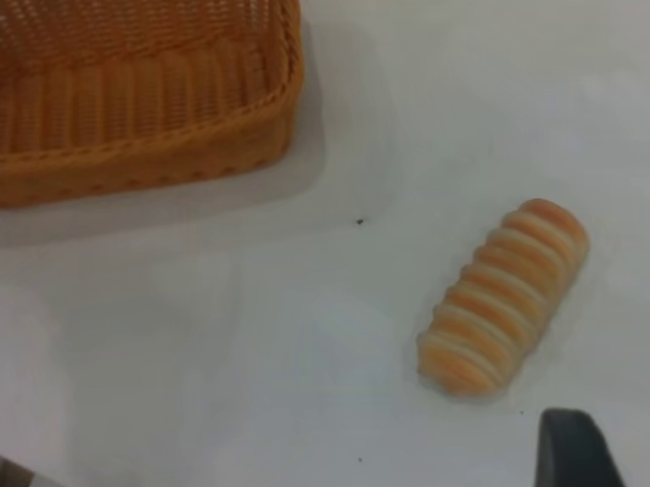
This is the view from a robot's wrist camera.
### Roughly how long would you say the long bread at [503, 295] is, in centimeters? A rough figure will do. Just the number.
14

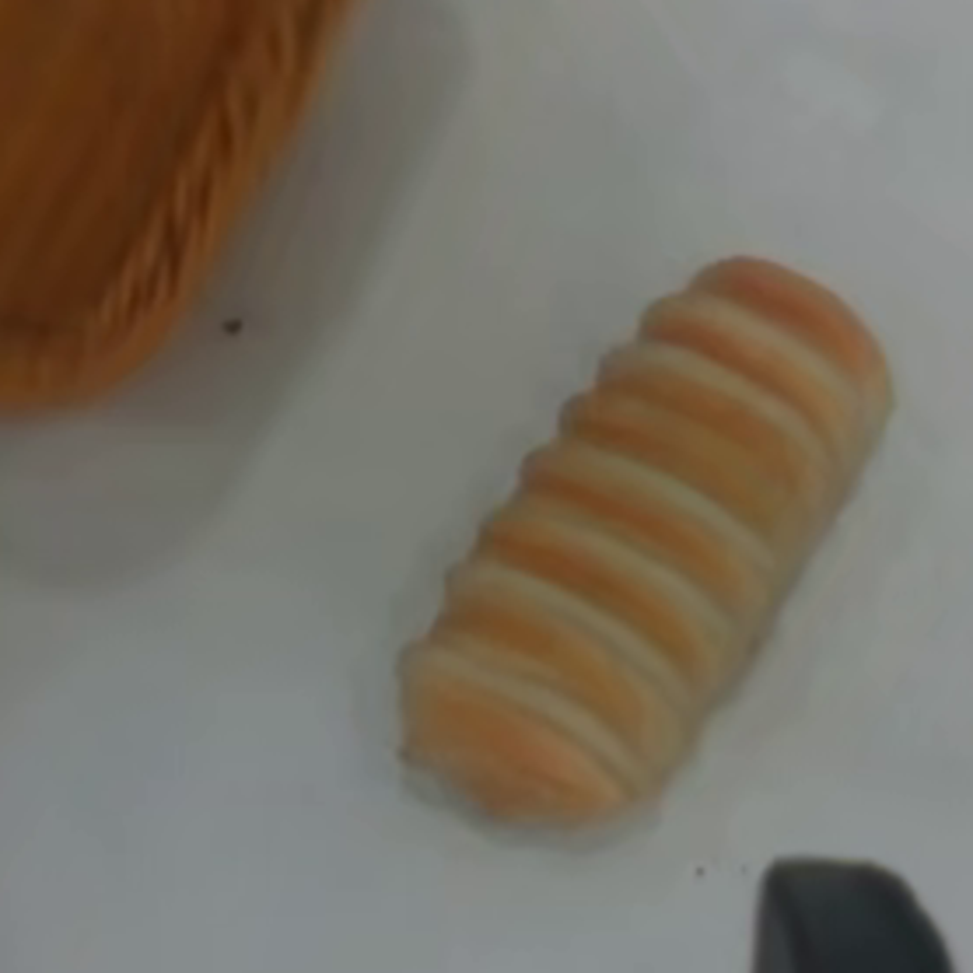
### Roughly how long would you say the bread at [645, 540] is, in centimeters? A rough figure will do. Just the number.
14

